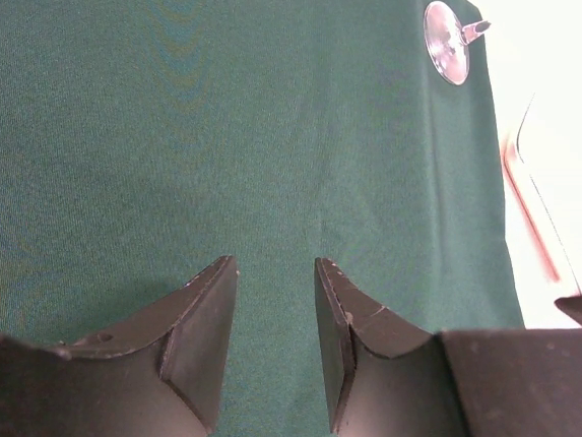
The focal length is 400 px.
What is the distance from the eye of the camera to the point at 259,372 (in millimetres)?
189

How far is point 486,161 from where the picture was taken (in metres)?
0.356

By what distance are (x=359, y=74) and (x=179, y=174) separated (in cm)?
14.7

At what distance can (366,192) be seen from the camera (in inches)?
9.86

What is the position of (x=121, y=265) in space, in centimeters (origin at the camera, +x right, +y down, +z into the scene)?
(-6.7, 1.9, 15.8)

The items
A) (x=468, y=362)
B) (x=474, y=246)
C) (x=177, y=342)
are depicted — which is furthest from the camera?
(x=474, y=246)

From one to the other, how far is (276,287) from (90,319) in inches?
3.38

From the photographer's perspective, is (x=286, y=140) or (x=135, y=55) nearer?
(x=135, y=55)

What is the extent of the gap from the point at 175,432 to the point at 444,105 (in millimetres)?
319

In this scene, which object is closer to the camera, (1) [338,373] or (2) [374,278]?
(1) [338,373]

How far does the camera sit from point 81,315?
147 mm

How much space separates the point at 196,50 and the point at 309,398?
183mm

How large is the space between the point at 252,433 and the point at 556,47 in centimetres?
63.1

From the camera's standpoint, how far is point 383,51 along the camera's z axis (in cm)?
28.1

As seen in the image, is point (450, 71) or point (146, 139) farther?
point (450, 71)

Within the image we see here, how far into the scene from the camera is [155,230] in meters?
0.168

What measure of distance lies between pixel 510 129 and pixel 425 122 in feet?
0.550

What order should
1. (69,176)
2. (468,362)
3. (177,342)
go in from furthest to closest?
(69,176) > (177,342) > (468,362)

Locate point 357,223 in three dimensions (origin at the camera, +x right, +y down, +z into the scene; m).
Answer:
(0.040, 0.003, 0.243)

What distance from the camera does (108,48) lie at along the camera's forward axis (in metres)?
0.166

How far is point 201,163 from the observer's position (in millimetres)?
185

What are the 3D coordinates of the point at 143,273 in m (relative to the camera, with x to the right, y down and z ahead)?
(-0.060, 0.023, 0.163)

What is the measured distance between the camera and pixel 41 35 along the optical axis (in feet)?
0.498
